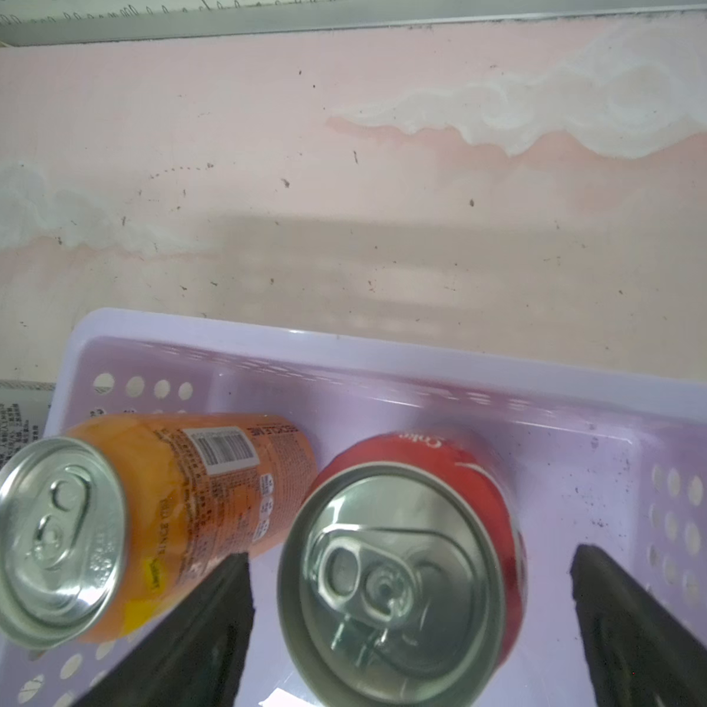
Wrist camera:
Q1. Sideways distance, fingertips to the orange can at (118,509)?
A1. Left 8.4 cm.

Q2. How far apart are the jaw tips and the red can at (400,578)?
A2. ~0.3 cm.

Q3. How much approach distance remains between the fingertips and the orange can at (118,509)?
A3. ~1.8 cm.

